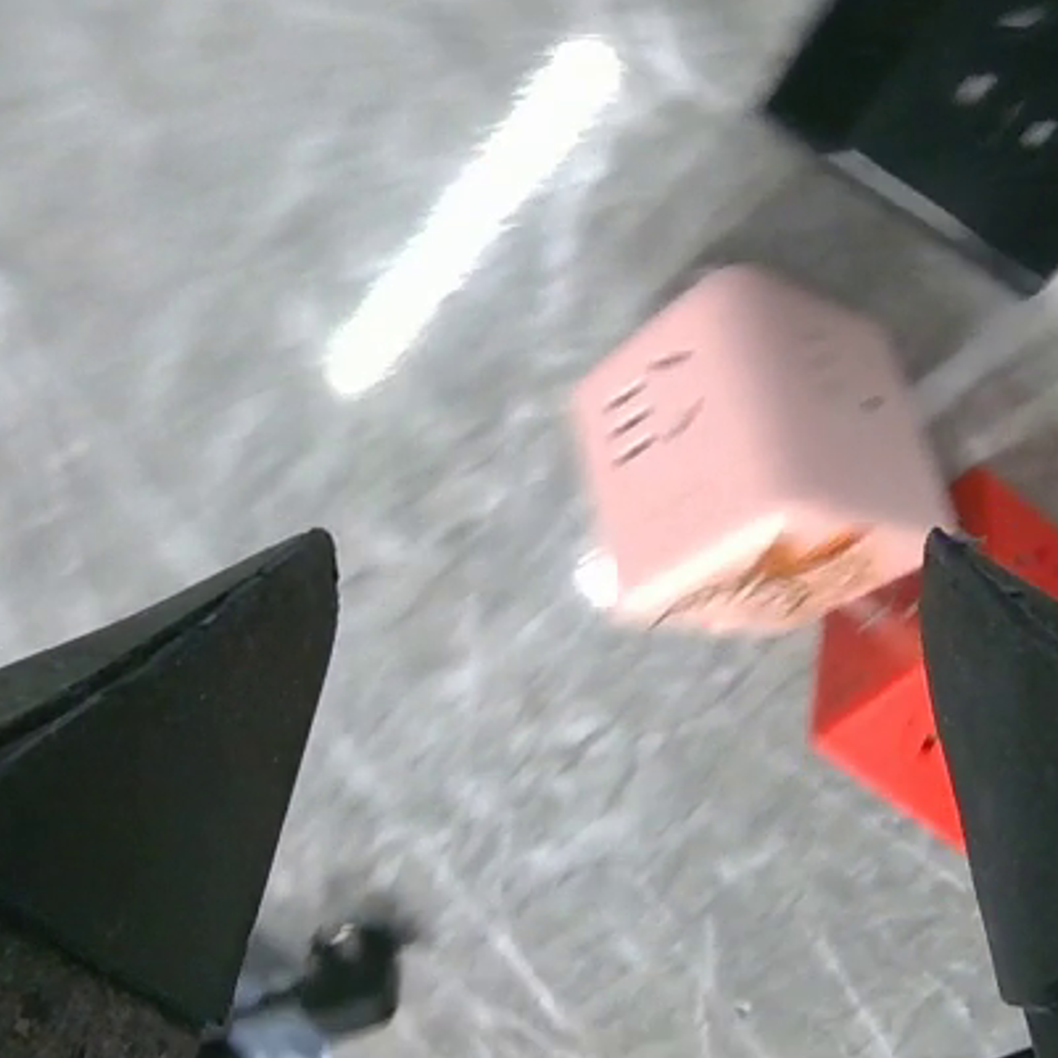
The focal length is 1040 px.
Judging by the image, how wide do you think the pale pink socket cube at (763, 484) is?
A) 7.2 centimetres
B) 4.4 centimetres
A

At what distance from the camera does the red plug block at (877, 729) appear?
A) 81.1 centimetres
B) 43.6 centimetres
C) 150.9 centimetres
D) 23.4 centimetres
D

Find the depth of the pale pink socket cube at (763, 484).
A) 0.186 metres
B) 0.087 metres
A

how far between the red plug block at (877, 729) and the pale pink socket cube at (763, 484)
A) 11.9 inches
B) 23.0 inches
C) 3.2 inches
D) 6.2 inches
C

